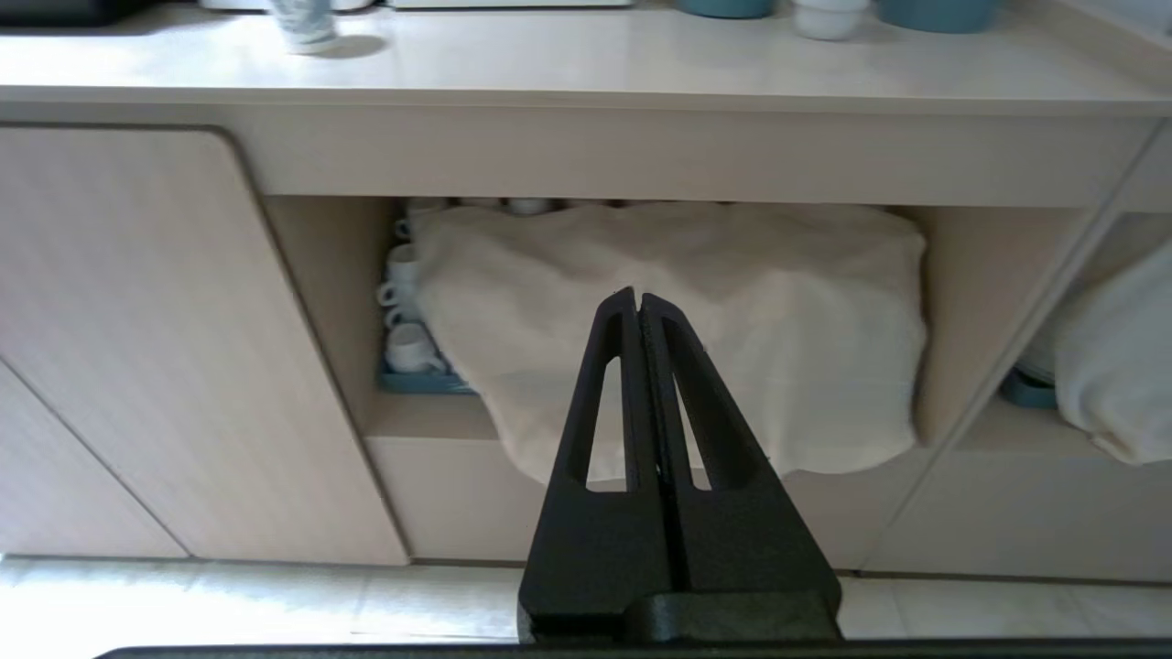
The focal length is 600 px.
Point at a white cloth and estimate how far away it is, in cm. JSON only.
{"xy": [791, 277], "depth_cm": 76.4}
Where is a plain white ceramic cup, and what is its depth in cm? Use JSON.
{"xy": [413, 358], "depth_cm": 86.7}
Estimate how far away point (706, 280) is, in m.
0.78
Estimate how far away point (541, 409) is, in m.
0.84
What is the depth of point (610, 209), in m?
0.86
